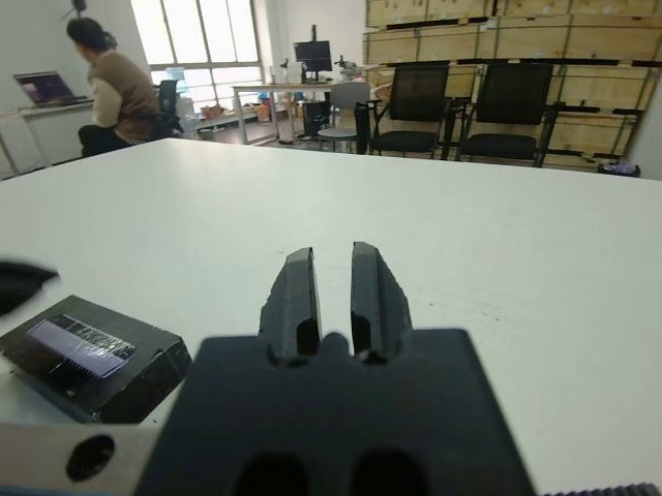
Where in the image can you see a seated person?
(109, 87)

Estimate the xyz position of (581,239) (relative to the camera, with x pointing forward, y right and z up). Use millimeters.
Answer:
(299, 235, 25)

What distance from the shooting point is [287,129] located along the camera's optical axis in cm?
400.9

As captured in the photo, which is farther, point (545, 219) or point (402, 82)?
point (402, 82)

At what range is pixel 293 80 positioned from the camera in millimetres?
3136

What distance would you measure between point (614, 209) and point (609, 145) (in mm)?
2115

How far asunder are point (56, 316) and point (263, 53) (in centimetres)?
522.1

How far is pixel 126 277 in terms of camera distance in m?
0.282

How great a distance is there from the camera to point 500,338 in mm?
200

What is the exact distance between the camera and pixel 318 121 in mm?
3380

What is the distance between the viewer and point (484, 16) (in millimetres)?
1892

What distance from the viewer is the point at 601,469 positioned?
0.435ft

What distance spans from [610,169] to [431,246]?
85.17 inches

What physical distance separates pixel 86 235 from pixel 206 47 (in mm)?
4794

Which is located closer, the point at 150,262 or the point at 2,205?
the point at 150,262

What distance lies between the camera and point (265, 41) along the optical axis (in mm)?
4268

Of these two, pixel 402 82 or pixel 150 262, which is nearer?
pixel 150 262

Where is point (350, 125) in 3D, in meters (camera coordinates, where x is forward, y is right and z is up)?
(2.310, 0.062, 1.052)
